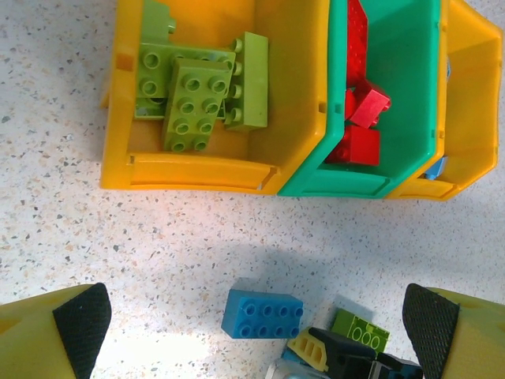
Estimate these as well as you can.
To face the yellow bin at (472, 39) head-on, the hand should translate 221 mm to the right and 67 mm up.
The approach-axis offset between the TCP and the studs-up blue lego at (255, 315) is 98 mm.
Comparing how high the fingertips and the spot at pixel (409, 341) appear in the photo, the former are higher.
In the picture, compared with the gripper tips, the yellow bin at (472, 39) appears higher.
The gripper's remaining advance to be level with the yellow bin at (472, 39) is 287 mm.
